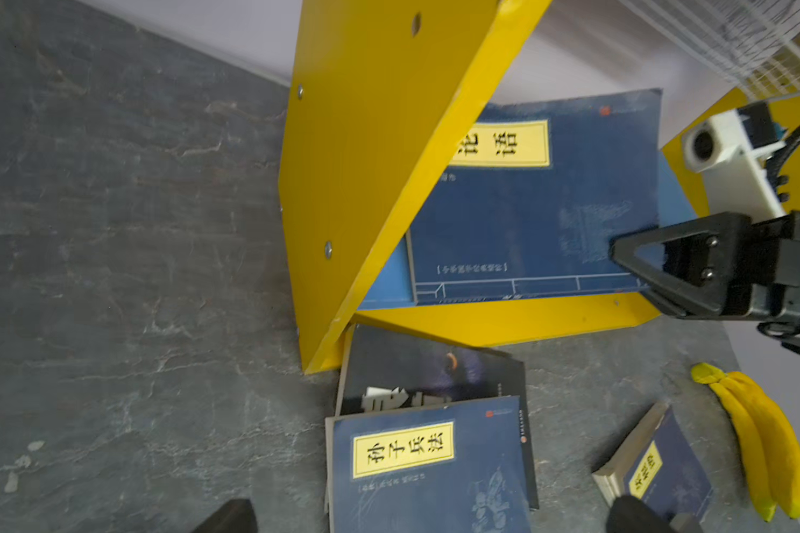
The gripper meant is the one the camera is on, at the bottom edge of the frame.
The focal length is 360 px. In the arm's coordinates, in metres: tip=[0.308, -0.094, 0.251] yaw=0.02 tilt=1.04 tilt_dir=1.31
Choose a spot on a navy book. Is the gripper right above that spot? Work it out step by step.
Navy book: pixel (427, 500)
Where the gripper would land: (287, 530)
Gap right in the picture: about 0.106 m
Gap up in the picture: about 0.020 m
Picture right, in the arm's axes = (cos(yaw), sin(yaw)) = (cos(0.02), sin(0.02)) = (1.000, 0.020)
Picture up, in the arm's axes = (-sin(yaw), cos(yaw)) = (-0.020, 1.000)
Move = gap right * picture right + gap up * picture up = 0.106 * (1.000, 0.020) + 0.020 * (-0.020, 1.000) = (0.106, 0.022) m
New position = tip + move = (0.308, -0.094) + (0.106, 0.022) = (0.414, -0.072) m
Distance to move = sqrt(0.106^2 + 0.022^2) = 0.108 m
Lined up (within 0.02 m)? 0.108 >= 0.02, so no
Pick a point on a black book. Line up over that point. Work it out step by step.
Black book: pixel (433, 366)
Where the gripper would land: (287, 530)
Gap right in the picture: about 0.114 m
Gap up in the picture: about 0.134 m
Picture right, in the arm's axes = (cos(yaw), sin(yaw)) = (cos(0.02), sin(0.02)) = (1.000, 0.020)
Picture up, in the arm's axes = (-sin(yaw), cos(yaw)) = (-0.020, 1.000)
Move = gap right * picture right + gap up * picture up = 0.114 * (1.000, 0.020) + 0.134 * (-0.020, 1.000) = (0.111, 0.136) m
New position = tip + move = (0.308, -0.094) + (0.111, 0.136) = (0.419, 0.042) m
Distance to move = sqrt(0.111^2 + 0.136^2) = 0.176 m
Lined up before the move (within 0.02 m)? 0.176 >= 0.02, so no
